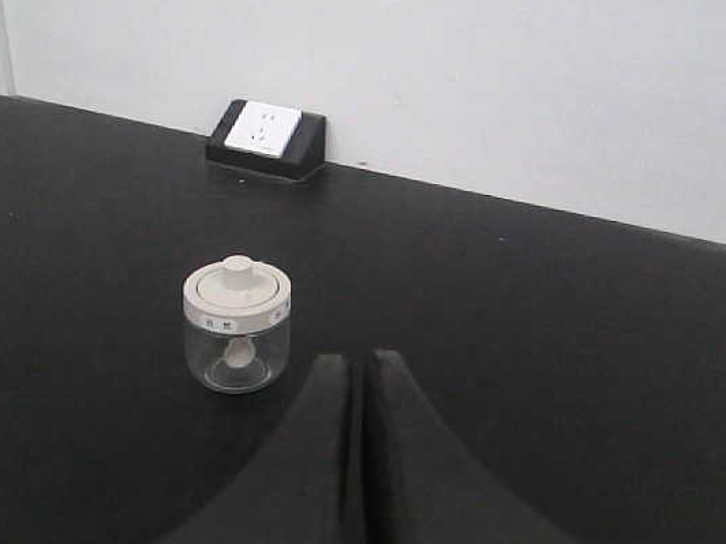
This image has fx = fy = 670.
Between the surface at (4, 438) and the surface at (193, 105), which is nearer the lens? the surface at (4, 438)
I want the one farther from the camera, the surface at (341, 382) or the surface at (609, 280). the surface at (609, 280)
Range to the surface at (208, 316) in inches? approx. 18.7 in
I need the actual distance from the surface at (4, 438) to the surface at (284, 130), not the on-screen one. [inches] approx. 22.0 in
